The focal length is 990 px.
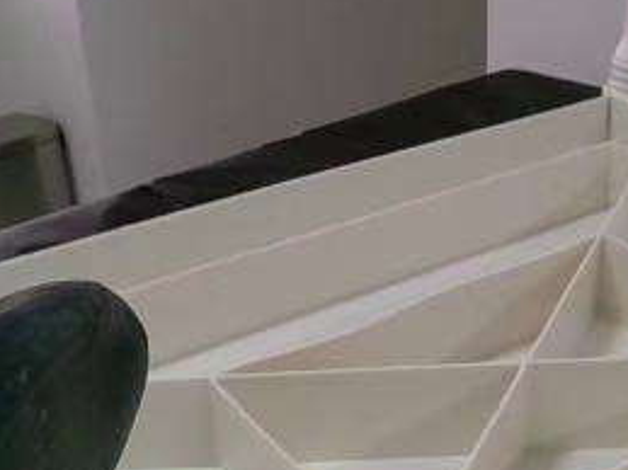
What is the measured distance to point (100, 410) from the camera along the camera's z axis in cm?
9.4

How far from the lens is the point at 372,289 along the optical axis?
390mm

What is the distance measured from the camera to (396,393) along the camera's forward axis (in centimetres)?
28.0

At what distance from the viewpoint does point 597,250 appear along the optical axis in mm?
353

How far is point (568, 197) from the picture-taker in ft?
1.529

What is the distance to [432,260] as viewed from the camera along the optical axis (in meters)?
0.409
